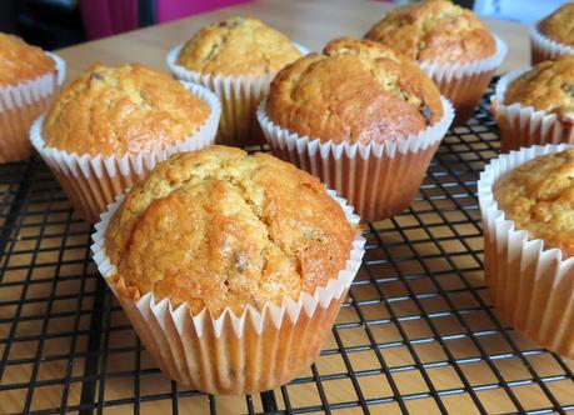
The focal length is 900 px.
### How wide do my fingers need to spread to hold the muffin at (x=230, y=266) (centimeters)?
6.7 centimetres

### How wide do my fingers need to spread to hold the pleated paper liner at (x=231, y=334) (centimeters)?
6.0 centimetres

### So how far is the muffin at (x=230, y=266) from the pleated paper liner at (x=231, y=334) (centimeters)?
1.7 centimetres

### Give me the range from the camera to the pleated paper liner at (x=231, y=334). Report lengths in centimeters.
22.9 centimetres

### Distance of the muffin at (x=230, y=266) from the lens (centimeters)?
23.1 centimetres

